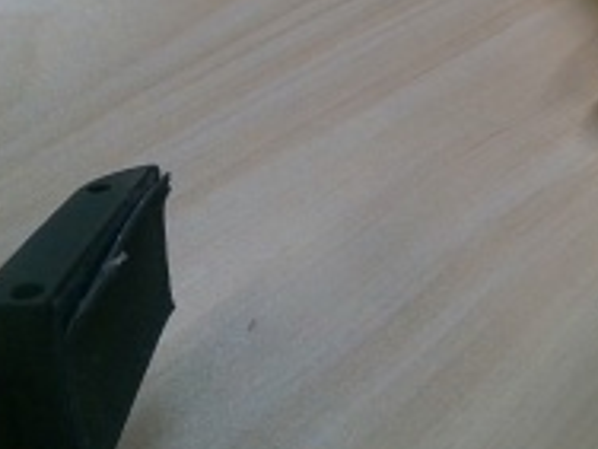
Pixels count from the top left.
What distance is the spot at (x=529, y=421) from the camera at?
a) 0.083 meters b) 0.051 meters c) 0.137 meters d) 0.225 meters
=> c
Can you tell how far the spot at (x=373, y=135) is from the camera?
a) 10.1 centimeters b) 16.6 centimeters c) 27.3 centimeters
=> b
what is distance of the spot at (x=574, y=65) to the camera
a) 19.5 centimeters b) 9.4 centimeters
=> a
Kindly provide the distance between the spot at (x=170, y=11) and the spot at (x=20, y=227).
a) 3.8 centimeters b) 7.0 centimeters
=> b
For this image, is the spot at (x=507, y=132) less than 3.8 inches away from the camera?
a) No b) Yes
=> a
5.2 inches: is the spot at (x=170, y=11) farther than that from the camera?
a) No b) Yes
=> b
